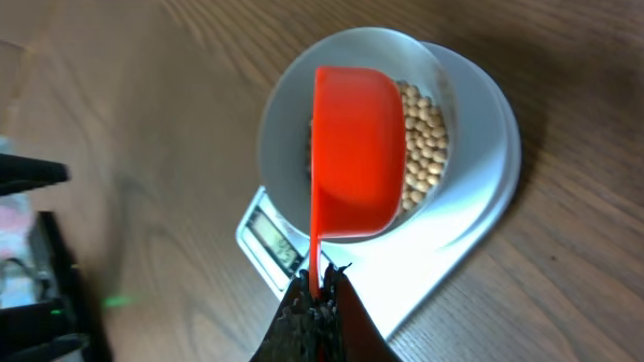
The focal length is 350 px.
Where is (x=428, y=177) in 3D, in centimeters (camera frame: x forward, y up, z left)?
(20.2, 0.2, -6.0)

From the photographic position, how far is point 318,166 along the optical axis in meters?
0.10

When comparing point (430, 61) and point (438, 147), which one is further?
point (438, 147)

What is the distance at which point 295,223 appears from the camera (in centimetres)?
20.2

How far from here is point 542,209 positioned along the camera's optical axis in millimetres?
209

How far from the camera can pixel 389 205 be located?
0.338 ft

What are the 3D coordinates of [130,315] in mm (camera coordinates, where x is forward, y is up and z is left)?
(413, -162, 231)

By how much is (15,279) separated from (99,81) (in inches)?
12.91

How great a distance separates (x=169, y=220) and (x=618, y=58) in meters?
0.41

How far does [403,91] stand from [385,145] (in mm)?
125

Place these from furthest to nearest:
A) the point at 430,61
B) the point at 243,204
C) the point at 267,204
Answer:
the point at 243,204, the point at 267,204, the point at 430,61

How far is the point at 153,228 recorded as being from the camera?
408 millimetres

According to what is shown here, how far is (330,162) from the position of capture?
9.8 cm

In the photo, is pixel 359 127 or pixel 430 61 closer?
pixel 359 127

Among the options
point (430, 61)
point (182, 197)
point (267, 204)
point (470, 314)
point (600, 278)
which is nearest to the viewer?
point (430, 61)

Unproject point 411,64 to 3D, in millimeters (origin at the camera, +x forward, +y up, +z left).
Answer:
(190, 63, -48)

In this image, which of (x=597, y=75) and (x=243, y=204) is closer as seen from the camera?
(x=597, y=75)

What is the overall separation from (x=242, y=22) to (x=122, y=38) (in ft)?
0.84

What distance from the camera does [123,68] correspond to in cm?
49.3

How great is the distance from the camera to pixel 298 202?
221 millimetres

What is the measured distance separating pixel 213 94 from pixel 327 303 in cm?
34.4

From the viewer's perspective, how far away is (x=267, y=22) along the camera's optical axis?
349 mm

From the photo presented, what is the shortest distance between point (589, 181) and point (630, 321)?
74mm
